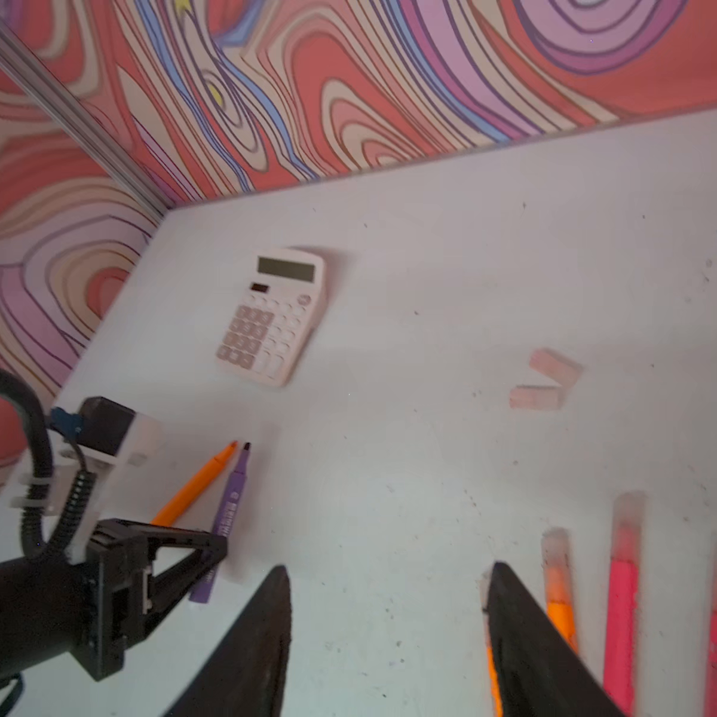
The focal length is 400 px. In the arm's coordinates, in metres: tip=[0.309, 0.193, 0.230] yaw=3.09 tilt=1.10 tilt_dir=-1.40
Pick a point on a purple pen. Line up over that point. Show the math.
Purple pen: at (235, 484)
Spot straight below the gripper: (506, 622)
Offset right in the picture: about -0.211 m
Offset up in the picture: about 0.100 m
Picture right, in the arm's axes = (cos(yaw), sin(yaw)) = (cos(3.09), sin(3.09)) = (-0.999, 0.052)
Picture up, in the arm's axes = (-sin(yaw), cos(yaw)) = (-0.052, -0.999)
Move = offset right * picture right + offset up * picture up = -0.211 * (-0.999, 0.052) + 0.100 * (-0.052, -0.999) = (0.206, -0.111) m
New position = tip + move = (0.309, 0.193) + (0.206, -0.111) = (0.515, 0.082) m
Length of the move = sqrt(0.206^2 + (-0.111)^2) = 0.234 m
Lined up already (within 0.02 m)? 0.234 >= 0.02, so no
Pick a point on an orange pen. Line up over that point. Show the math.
Orange pen: at (184, 499)
Spot straight below the gripper: (506, 622)
Offset right in the picture: about -0.295 m
Offset up in the picture: about 0.104 m
Picture right, in the arm's axes = (cos(yaw), sin(yaw)) = (cos(3.09), sin(3.09)) = (-0.999, 0.052)
Picture up, in the arm's axes = (-sin(yaw), cos(yaw)) = (-0.052, -0.999)
Move = offset right * picture right + offset up * picture up = -0.295 * (-0.999, 0.052) + 0.104 * (-0.052, -0.999) = (0.289, -0.119) m
New position = tip + move = (0.309, 0.193) + (0.289, -0.119) = (0.598, 0.074) m
Length of the move = sqrt(0.289^2 + (-0.119)^2) = 0.313 m
Lined up already (within 0.02 m)? 0.313 >= 0.02, so no
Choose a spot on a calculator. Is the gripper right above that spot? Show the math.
Calculator: at (279, 309)
Spot straight below the gripper: (506, 622)
Offset right in the picture: about -0.199 m
Offset up in the picture: about 0.287 m
Picture right, in the arm's axes = (cos(yaw), sin(yaw)) = (cos(3.09), sin(3.09)) = (-0.999, 0.052)
Picture up, in the arm's axes = (-sin(yaw), cos(yaw)) = (-0.052, -0.999)
Move = offset right * picture right + offset up * picture up = -0.199 * (-0.999, 0.052) + 0.287 * (-0.052, -0.999) = (0.184, -0.297) m
New position = tip + move = (0.309, 0.193) + (0.184, -0.297) = (0.493, -0.104) m
Length of the move = sqrt(0.184^2 + (-0.297)^2) = 0.349 m
Lined up (within 0.02 m)? 0.349 >= 0.02, so no
